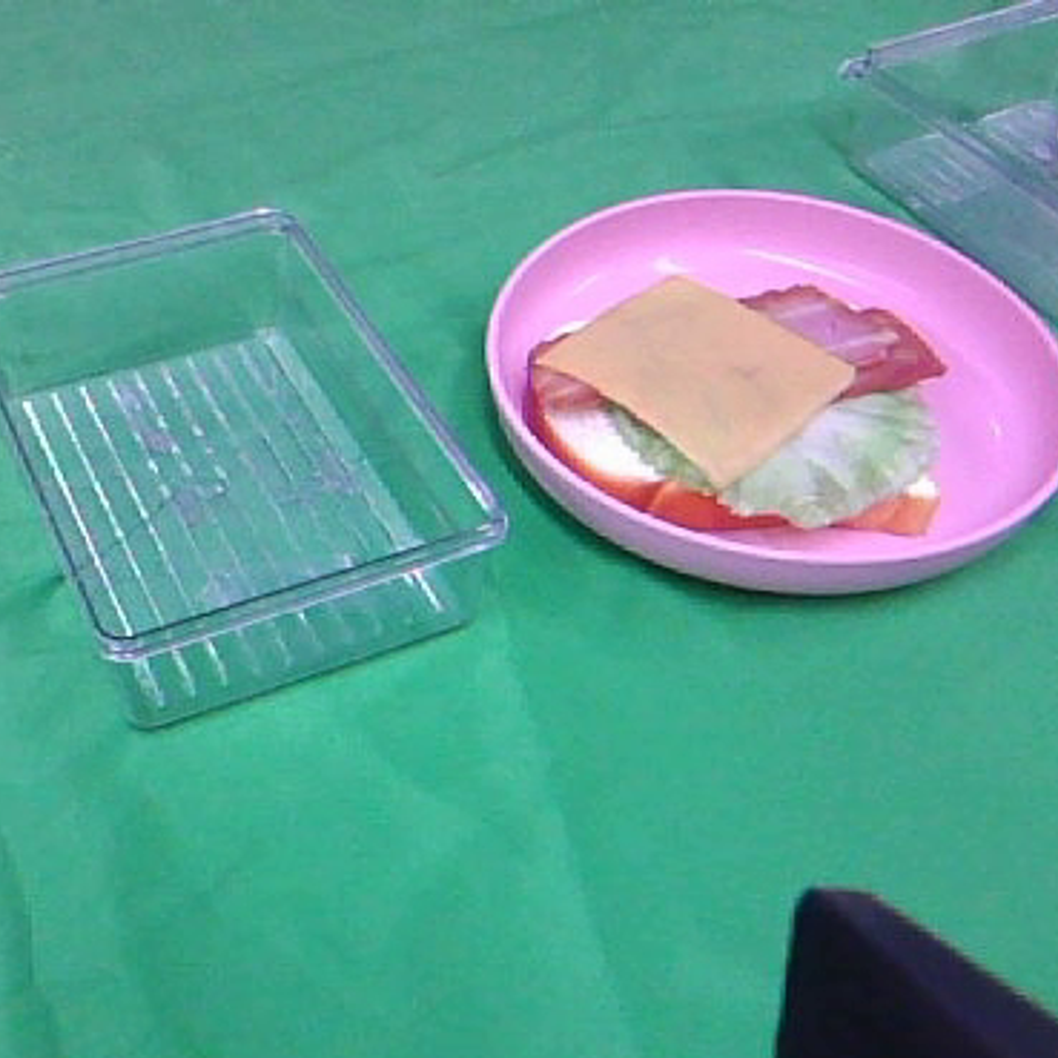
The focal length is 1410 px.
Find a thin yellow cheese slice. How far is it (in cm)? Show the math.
Pixel: (692, 359)
Edge pixels: (614, 307), (793, 432)
Span in pixels = √((793 - 614)² + (432 - 307)²) = 218 px
True span ≈ 8.3 cm
Depth = focal length · true span / span in pixels = 1410 · 8.3 / 218 = 53.7 cm
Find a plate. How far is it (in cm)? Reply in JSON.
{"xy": [1004, 402], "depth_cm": 53.0}
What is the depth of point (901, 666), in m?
0.46
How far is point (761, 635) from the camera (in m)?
0.47
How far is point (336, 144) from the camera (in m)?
0.67
